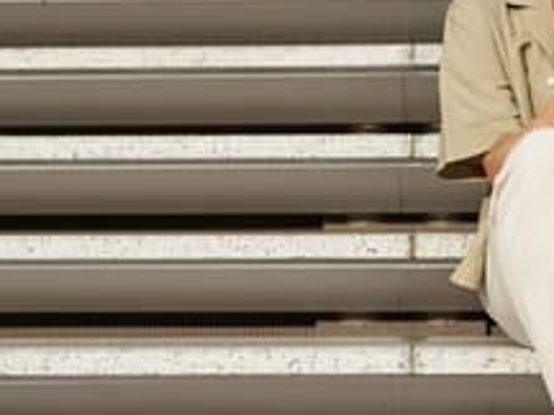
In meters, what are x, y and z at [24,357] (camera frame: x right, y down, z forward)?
(-0.36, 0.22, 2.44)

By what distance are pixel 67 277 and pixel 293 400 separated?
16.6 inches

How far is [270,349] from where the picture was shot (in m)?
2.40

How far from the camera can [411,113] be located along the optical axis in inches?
111

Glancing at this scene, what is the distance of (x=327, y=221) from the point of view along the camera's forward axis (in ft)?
8.98

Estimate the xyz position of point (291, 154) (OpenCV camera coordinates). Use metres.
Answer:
(0.02, -0.08, 2.67)

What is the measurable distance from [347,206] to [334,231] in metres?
0.05

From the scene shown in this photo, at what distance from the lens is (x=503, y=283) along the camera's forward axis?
214cm

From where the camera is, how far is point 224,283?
256cm

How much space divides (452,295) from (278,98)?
0.54 metres

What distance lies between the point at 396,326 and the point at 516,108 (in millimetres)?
454

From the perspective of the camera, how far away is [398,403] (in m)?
2.39

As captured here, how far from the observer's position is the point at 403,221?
8.91 ft

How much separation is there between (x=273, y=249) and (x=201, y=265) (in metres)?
0.11

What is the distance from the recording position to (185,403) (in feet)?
7.98

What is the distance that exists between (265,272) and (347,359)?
0.24m

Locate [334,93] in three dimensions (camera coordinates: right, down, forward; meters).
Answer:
(0.10, -0.19, 2.83)

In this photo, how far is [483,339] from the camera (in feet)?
7.91
